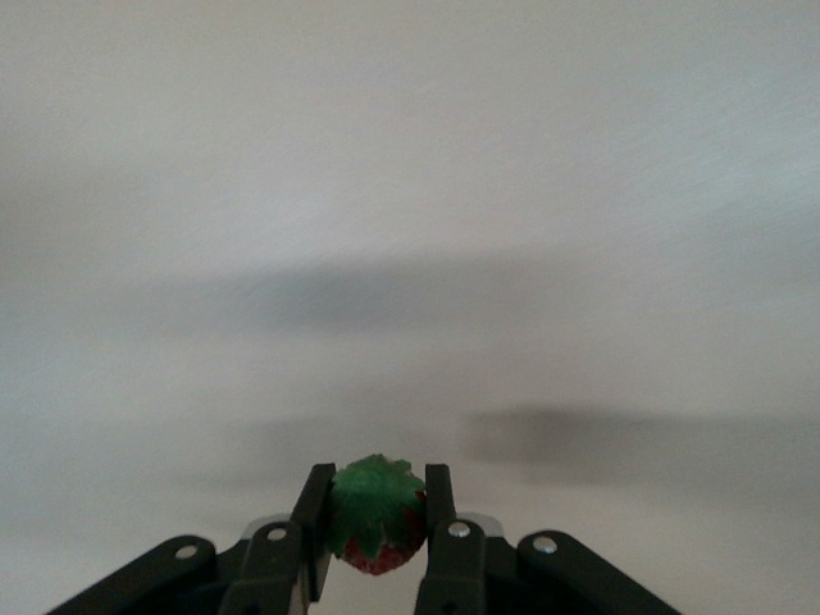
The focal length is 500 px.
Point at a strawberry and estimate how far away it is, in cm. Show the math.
Pixel: (377, 531)
Opposite edges: (377, 455), (377, 574)
Span in pixels = 574 - 455 = 119 px
Actual span: about 3.2 cm
Distance = focal length * actual span / span in pixels = 500 * 3.2 / 119 = 13.4 cm
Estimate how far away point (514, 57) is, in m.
0.182
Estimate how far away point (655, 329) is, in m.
0.182
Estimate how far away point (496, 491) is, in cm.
21.1
